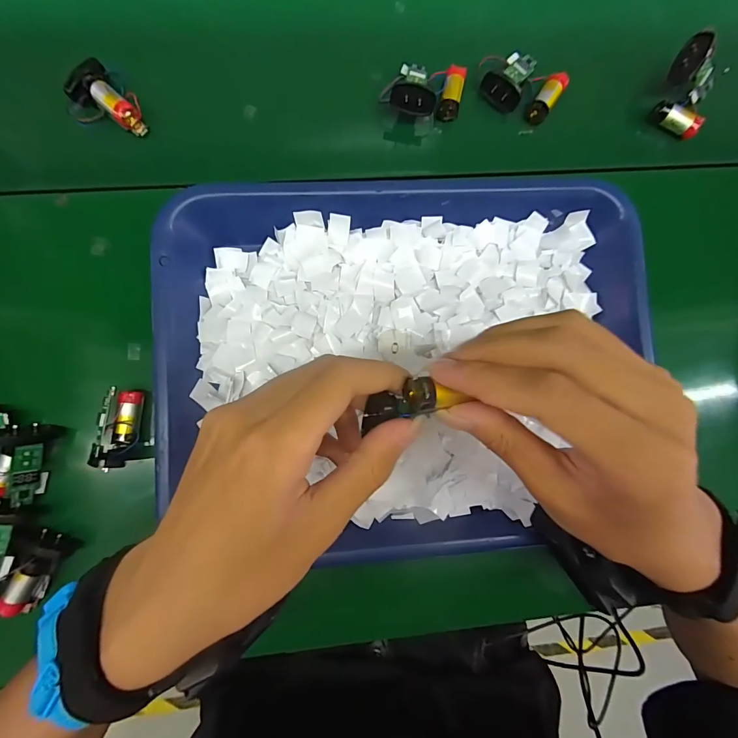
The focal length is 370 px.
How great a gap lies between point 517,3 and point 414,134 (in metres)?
0.172

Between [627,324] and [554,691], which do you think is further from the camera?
[554,691]

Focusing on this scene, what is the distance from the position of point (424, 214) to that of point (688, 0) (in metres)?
0.310

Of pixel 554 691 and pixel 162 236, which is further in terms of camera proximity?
pixel 554 691

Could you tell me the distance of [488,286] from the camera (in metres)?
0.276

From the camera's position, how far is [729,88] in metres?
0.315

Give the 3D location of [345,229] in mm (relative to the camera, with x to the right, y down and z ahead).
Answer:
(-16, -99, 263)

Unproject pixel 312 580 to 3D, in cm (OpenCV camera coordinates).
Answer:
(-7.6, 28.6, 50.0)

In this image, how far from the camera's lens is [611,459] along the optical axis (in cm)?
12.5

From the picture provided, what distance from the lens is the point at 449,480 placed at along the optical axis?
253mm

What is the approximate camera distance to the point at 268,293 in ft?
0.865

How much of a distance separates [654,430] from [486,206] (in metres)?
0.200

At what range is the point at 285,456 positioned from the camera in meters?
0.129

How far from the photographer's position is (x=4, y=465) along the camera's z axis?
9.49 inches

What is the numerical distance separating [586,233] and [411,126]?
17.3cm

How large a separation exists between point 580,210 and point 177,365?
308 mm

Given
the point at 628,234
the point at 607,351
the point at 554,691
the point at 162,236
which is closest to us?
the point at 607,351

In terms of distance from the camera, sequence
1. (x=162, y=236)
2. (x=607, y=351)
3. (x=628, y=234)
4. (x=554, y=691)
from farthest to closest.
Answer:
(x=554, y=691) → (x=628, y=234) → (x=162, y=236) → (x=607, y=351)

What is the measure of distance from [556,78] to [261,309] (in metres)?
0.294

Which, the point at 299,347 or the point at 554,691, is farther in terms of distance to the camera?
the point at 554,691

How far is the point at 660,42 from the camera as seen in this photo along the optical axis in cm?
31.0

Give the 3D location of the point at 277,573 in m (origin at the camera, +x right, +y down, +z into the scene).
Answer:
(-0.036, 0.080, 0.145)

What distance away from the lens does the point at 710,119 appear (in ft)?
1.039
